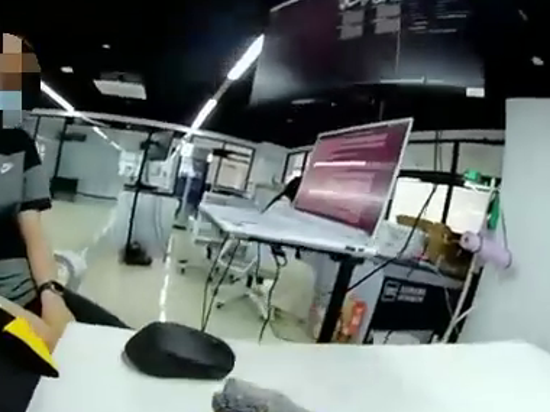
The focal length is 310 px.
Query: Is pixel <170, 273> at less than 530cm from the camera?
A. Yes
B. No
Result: A
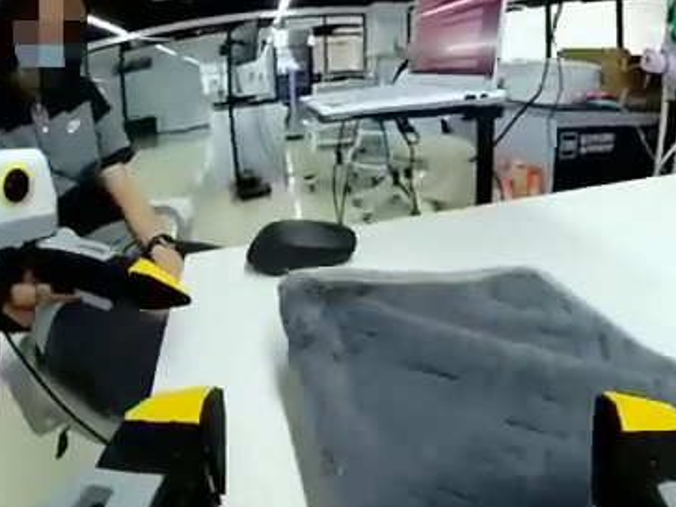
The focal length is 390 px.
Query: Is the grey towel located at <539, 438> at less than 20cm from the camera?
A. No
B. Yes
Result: B
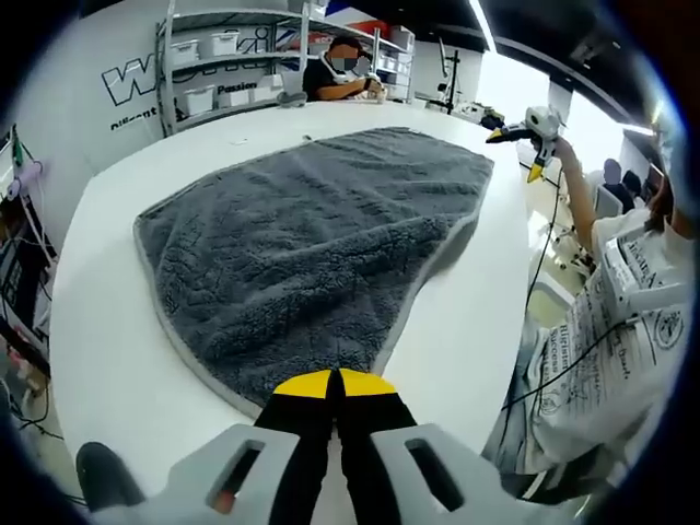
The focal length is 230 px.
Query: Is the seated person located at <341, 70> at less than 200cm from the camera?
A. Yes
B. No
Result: A
